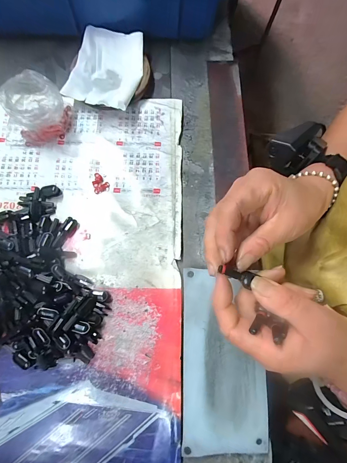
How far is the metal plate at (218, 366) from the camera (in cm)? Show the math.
Edges: (202, 268), (202, 457)
Real span ≈ 21.7 cm
Span in the image = 457 - 268 = 189 px
Focal length ≈ 250 px
Distance from the camera = focal length · real span / span in the image = 250 · 21.7 / 189 = 28.7 cm
